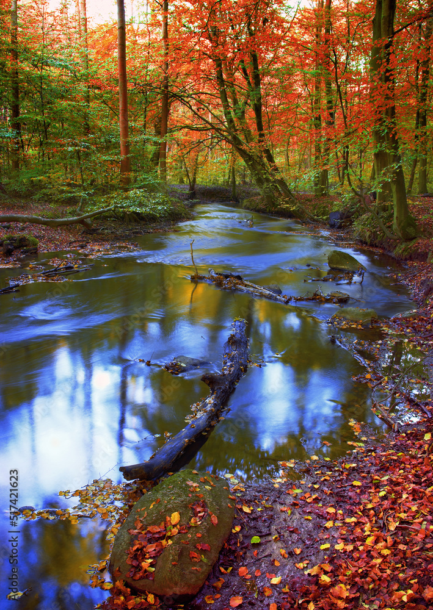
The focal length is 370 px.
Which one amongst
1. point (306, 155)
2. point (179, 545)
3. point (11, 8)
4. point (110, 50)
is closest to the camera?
point (179, 545)

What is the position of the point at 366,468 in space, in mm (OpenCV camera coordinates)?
(1705, 1862, 4184)

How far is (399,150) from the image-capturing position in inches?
453

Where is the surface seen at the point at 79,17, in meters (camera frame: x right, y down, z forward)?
(-9.28, -19.48, 24.89)

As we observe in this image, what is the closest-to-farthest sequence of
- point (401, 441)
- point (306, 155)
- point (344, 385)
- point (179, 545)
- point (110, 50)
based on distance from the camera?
1. point (179, 545)
2. point (401, 441)
3. point (344, 385)
4. point (110, 50)
5. point (306, 155)

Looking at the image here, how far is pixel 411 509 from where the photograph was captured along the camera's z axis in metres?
3.20

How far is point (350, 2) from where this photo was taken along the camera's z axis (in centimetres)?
1605

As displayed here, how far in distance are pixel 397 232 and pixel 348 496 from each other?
482 inches

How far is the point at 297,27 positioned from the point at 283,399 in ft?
71.2

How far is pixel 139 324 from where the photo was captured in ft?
29.1

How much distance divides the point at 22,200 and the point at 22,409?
1573cm

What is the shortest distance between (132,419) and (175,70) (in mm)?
19197

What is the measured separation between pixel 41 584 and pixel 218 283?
9.63 m

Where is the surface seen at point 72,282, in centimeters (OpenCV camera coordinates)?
(-458, -73, 1166)

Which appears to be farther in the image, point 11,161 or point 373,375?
point 11,161

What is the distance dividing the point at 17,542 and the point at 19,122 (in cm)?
2138

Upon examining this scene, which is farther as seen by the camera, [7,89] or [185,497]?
[7,89]

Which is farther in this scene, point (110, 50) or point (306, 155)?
point (306, 155)

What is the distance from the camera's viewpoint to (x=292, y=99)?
19547 mm

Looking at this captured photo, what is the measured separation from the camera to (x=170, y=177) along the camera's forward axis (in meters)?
28.6

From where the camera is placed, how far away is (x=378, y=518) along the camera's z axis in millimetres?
3287

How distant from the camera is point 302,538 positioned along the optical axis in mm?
3322

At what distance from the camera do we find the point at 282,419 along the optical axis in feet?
17.7
